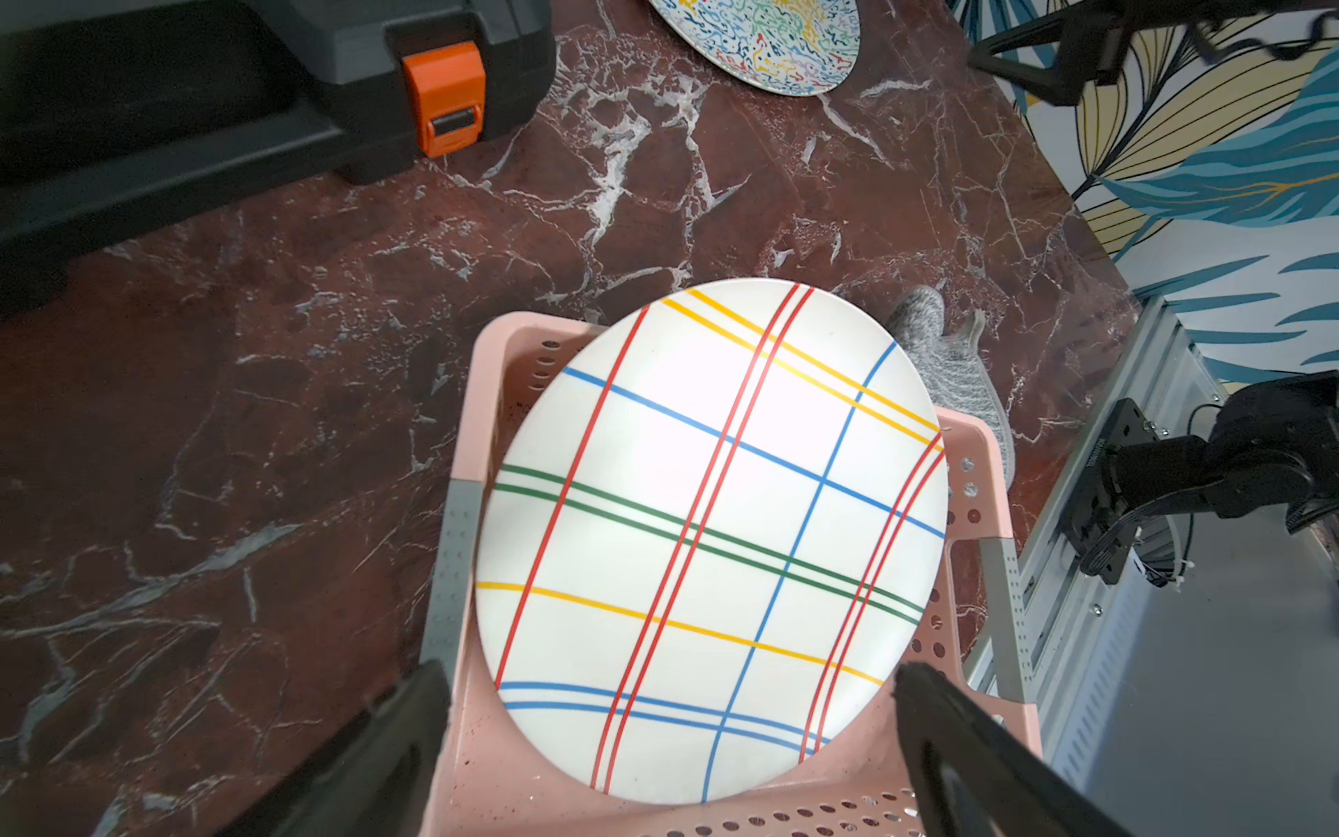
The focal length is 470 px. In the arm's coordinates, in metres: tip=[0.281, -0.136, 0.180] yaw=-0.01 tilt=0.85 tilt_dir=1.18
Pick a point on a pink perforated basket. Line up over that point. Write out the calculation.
Pink perforated basket: at (499, 792)
Where the gripper would land: (554, 622)
Error right in the picture ≈ -0.014 m
Error up in the picture ≈ -0.071 m
Picture right, in the arm's axes = (cos(yaw), sin(yaw)) = (cos(-0.01), sin(-0.01)) = (1.000, -0.010)
Picture up, in the arm's axes = (-sin(yaw), cos(yaw)) = (0.010, 1.000)
Move = error right × picture right + error up × picture up = -0.014 × (1.000, -0.010) + (-0.071) × (0.010, 1.000) = (-0.015, -0.071) m
Goal = tip + move = (0.281, -0.136) + (-0.015, -0.071) = (0.266, -0.207) m
Distance to move = √((-0.015)² + (-0.071)²) = 0.073 m
Lined up before moving (within 0.02 m)? 0.073 ≥ 0.02, so no
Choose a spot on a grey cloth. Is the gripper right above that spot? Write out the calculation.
Grey cloth: at (946, 358)
Where the gripper would land: (554, 622)
Error right in the picture ≈ 0.286 m
Error up in the picture ≈ 0.167 m
Picture right, in the arm's axes = (cos(yaw), sin(yaw)) = (cos(-0.01), sin(-0.01)) = (1.000, -0.010)
Picture up, in the arm's axes = (-sin(yaw), cos(yaw)) = (0.010, 1.000)
Move = error right × picture right + error up × picture up = 0.286 × (1.000, -0.010) + 0.167 × (0.010, 1.000) = (0.288, 0.164) m
Goal = tip + move = (0.281, -0.136) + (0.288, 0.164) = (0.569, 0.028) m
Distance to move = √(0.288² + 0.164²) = 0.331 m
Lined up (within 0.02 m)? 0.331 ≥ 0.02, so no
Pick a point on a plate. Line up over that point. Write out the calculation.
Plate: at (704, 573)
Where the gripper would land: (554, 622)
Error right in the picture ≈ 0.071 m
Error up in the picture ≈ 0.020 m
Picture right, in the arm's axes = (cos(yaw), sin(yaw)) = (cos(-0.01), sin(-0.01)) = (1.000, -0.010)
Picture up, in the arm's axes = (-sin(yaw), cos(yaw)) = (0.010, 1.000)
Move = error right × picture right + error up × picture up = 0.071 × (1.000, -0.010) + 0.020 × (0.010, 1.000) = (0.071, 0.019) m
Goal = tip + move = (0.281, -0.136) + (0.071, 0.019) = (0.352, -0.117) m
Distance to move = √(0.071² + 0.019²) = 0.073 m
Lined up before moving (within 0.02 m)? 0.073 ≥ 0.02, so no
